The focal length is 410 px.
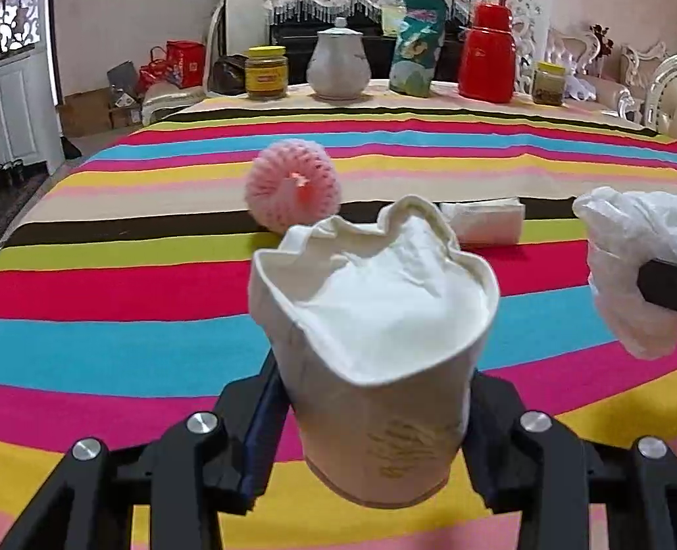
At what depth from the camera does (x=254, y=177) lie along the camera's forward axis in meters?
0.312

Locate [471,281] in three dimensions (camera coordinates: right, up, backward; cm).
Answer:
(3.0, -0.2, -9.0)

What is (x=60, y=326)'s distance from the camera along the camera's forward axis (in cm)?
24.2

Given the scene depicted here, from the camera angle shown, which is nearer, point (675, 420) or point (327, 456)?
point (327, 456)

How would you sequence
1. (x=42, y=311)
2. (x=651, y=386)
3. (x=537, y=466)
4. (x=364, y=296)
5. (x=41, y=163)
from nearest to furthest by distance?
(x=537, y=466) → (x=364, y=296) → (x=651, y=386) → (x=42, y=311) → (x=41, y=163)

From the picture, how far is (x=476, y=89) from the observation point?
81.4cm

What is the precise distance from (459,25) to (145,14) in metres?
2.759

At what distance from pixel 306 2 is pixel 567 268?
236.5 cm

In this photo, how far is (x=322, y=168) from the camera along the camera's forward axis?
1.021 feet

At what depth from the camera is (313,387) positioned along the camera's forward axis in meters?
0.083

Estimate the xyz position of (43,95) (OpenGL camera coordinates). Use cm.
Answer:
(-226.2, 127.8, -222.3)

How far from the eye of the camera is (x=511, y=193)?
42.0 cm

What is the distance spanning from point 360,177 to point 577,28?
3.746m

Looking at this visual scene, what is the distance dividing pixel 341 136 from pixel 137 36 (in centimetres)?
363.1

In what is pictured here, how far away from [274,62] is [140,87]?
3287mm

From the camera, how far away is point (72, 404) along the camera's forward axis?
0.192 metres

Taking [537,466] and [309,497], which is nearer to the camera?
[537,466]

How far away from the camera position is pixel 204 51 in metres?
2.345

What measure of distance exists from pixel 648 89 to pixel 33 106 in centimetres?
363.5

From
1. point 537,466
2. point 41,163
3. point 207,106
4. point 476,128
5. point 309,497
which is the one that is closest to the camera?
point 537,466

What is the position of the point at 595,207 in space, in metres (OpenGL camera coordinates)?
(0.112, 0.028, -0.150)

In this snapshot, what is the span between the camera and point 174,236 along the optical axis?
339mm
